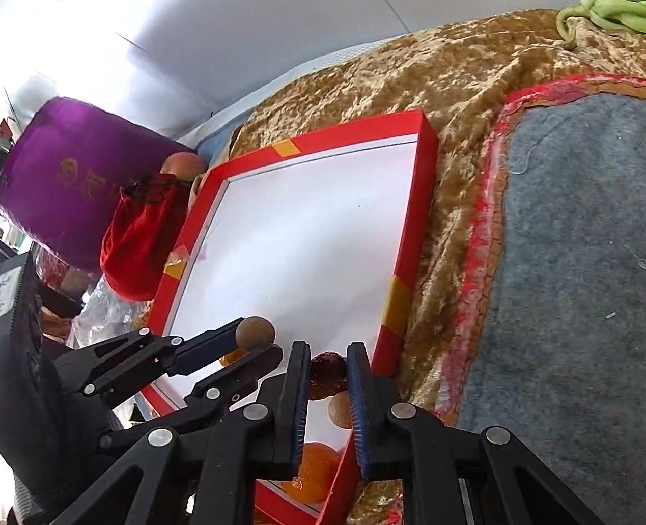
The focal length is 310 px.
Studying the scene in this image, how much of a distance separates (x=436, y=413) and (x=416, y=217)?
10.1 cm

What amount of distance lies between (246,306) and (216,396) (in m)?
0.115

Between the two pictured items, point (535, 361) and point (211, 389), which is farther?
point (211, 389)

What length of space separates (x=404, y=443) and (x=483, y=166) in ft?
0.502

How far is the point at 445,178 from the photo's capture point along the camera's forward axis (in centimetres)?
17.7

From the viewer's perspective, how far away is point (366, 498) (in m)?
0.129

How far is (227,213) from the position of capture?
0.328m

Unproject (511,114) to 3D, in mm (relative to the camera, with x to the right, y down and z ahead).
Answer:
(115, -91, 151)

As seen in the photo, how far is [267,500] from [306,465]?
4.9 cm

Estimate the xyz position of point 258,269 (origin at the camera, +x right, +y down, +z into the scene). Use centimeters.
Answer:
(-5.3, 0.6, 25.4)

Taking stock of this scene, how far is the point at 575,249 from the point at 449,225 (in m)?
0.073

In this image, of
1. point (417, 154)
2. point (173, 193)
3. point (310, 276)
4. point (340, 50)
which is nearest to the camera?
point (417, 154)

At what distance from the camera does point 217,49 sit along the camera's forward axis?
37.4cm

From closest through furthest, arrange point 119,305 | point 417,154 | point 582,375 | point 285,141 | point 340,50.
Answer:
point 582,375 < point 417,154 < point 285,141 < point 340,50 < point 119,305

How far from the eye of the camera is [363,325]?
17.5cm

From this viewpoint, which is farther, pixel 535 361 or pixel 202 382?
pixel 202 382

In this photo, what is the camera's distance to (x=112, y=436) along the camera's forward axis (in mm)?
102

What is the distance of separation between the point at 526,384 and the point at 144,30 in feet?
2.025

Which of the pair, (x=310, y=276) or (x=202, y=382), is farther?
(x=310, y=276)

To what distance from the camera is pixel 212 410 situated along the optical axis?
5.01 inches

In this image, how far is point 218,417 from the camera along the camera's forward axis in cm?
12.8

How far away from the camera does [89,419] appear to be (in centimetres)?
10.5

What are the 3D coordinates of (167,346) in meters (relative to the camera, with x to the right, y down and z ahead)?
(-0.091, 0.048, 0.162)
